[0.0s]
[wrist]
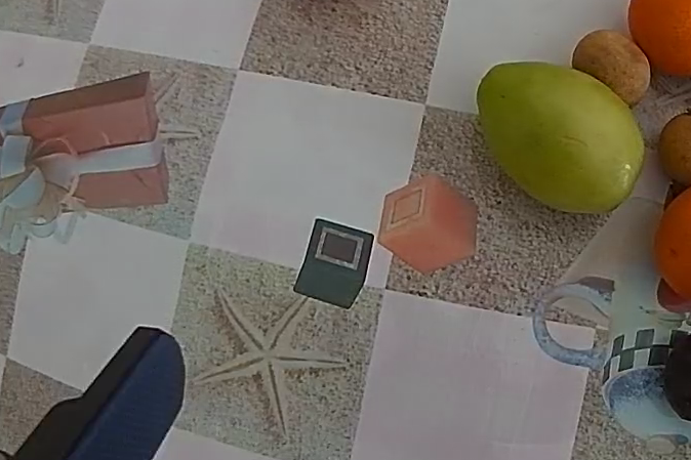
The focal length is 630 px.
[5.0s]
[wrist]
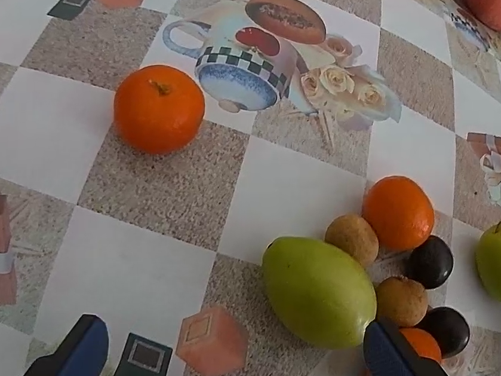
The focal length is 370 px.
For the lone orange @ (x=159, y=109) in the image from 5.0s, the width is 0.038m.
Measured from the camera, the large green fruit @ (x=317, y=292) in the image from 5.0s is 0.128m away.
